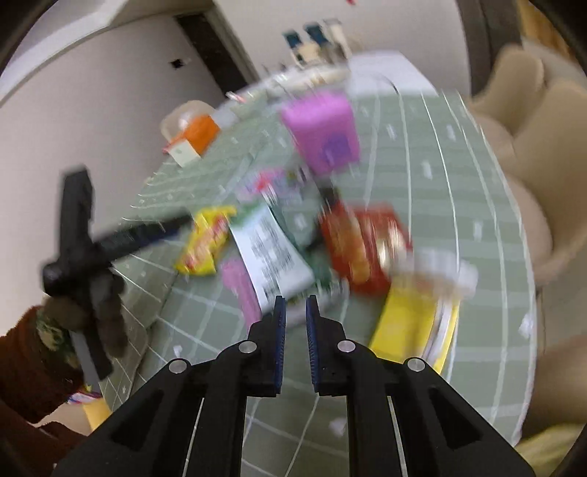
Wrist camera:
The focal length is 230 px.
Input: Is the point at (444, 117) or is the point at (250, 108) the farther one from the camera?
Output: The point at (250, 108) is the more distant one.
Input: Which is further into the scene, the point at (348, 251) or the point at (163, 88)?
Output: I'd go with the point at (163, 88).
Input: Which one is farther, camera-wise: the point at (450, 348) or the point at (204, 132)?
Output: The point at (204, 132), it's more distant.
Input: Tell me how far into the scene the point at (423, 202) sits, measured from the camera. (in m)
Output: Close to 0.217 m.
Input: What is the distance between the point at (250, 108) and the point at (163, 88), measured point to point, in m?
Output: Roughly 2.428 m.
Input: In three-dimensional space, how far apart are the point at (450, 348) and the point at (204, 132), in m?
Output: I get 0.696 m.
